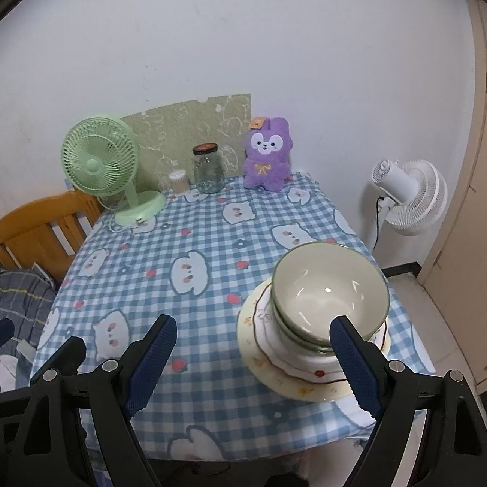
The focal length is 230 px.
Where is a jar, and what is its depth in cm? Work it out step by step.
Pixel: (208, 168)
Endpoints: (193, 170), (223, 166)
Size in the image = √((223 - 193)² + (170 - 166)²) = 30 px
Real size ≈ 8.5 cm
Distance = focal length · real size / size in the image = 230 · 8.5 / 30 = 65.2 cm
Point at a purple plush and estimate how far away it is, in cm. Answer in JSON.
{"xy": [268, 153], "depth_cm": 59.1}
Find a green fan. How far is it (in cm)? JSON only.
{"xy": [101, 165], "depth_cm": 41.1}
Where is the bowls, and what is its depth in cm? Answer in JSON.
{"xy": [329, 292], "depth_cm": 26.4}
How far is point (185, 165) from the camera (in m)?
0.68
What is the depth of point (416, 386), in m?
0.06
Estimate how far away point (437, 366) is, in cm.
82.0
